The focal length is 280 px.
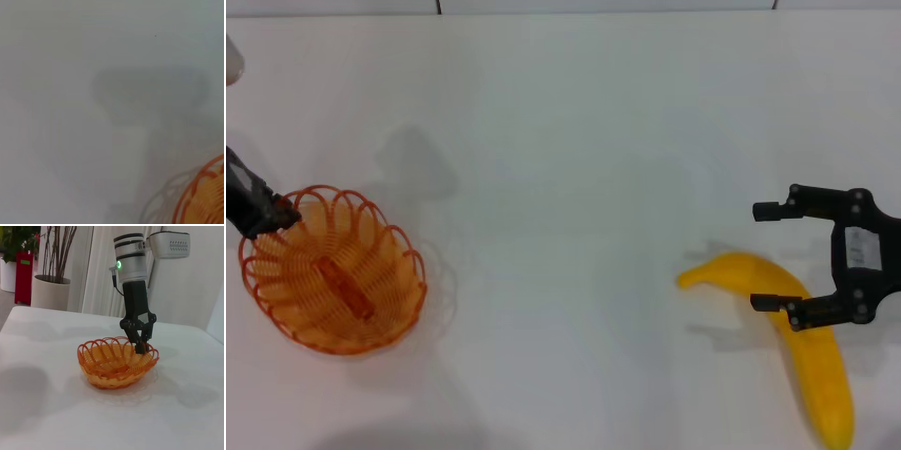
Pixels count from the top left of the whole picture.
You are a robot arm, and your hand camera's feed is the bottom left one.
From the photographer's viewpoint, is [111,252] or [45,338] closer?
[45,338]

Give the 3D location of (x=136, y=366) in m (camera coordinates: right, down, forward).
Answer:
(0.046, 0.053, 0.528)

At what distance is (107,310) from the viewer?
1.88 meters

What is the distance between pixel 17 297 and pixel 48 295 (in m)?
1.08

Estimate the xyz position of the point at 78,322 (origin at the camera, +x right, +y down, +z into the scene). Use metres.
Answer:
(-0.095, -0.045, 0.806)

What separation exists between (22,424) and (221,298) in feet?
2.39

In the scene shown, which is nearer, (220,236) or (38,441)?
(38,441)

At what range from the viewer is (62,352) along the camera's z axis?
0.60 meters

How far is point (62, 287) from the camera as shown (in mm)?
2477

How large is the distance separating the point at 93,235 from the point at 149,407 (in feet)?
4.72

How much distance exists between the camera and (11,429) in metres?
0.36

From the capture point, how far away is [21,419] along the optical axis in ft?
1.25

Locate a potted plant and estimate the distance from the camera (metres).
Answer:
(52,287), 2.480 metres

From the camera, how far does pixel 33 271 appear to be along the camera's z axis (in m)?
3.33

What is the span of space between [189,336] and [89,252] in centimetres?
120.3

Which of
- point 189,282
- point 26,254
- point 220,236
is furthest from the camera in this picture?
point 26,254

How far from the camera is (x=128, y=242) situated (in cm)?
50.2

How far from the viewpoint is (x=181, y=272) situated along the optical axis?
4.854 ft
